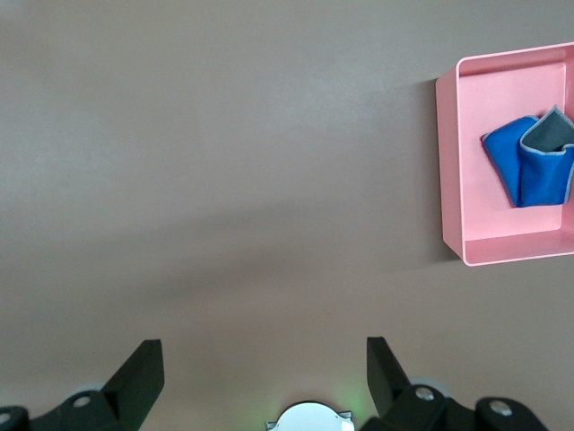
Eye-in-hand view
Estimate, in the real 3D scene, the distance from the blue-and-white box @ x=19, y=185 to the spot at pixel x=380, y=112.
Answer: not visible
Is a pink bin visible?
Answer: yes
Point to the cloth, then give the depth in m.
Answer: x=530, y=161, 0.574 m
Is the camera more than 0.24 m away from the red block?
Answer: can't see any red block
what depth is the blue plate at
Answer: no blue plate in this image
